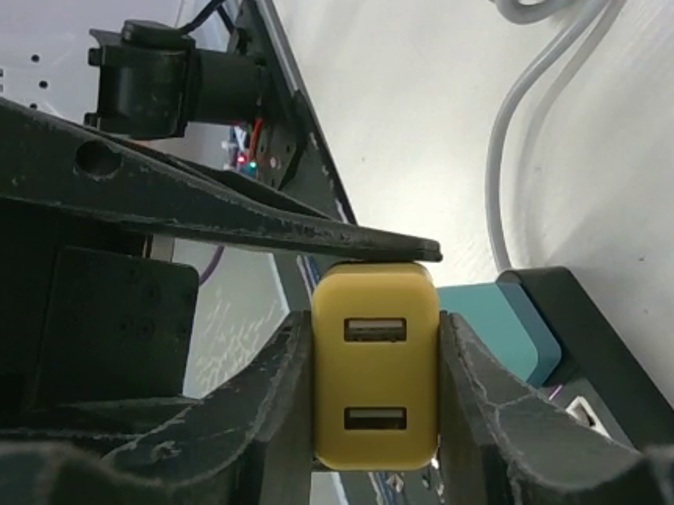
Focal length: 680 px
Compute the depth of pixel 252,482 in camera coordinates.
a: 3.4 cm
b: 6.9 cm
b
Compute the depth of pixel 577,238 in camera coordinates.
a: 15.3 cm
b: 28.9 cm
b
Compute the depth of pixel 52,14 in camera coordinates.
a: 129.0 cm
b: 83.5 cm
b
Compute the depth of pixel 100,410 in camera coordinates.
a: 7.7 cm
b: 16.7 cm
b
Compute the depth of pixel 587,332 in camera coordinates.
a: 86.3 cm
b: 14.6 cm
c: 26.4 cm
d: 47.7 cm
c
Compute the depth of pixel 588,275 in camera coordinates.
a: 53.0 cm
b: 15.1 cm
c: 28.3 cm
d: 8.1 cm
c
